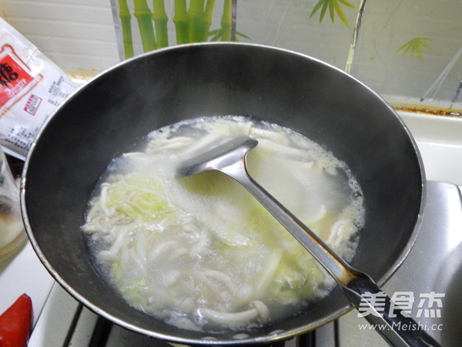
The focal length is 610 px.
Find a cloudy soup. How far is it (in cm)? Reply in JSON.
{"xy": [221, 225], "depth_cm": 49.9}
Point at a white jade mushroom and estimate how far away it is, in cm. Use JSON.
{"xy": [238, 317], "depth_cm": 44.5}
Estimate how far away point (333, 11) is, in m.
0.551
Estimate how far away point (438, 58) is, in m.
0.577
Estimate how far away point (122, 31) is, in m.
0.585
